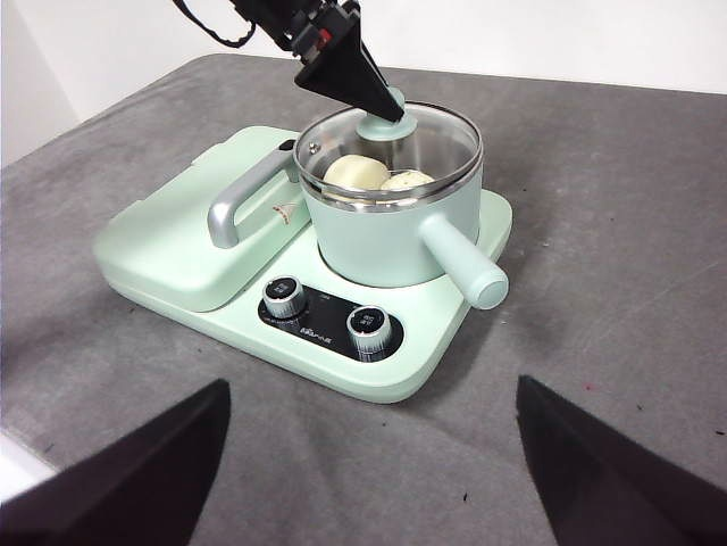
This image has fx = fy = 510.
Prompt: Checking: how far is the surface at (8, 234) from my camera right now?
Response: 68.6 cm.

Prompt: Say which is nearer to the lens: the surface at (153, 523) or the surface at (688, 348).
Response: The surface at (153, 523).

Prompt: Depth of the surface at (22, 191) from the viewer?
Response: 76.6 cm.

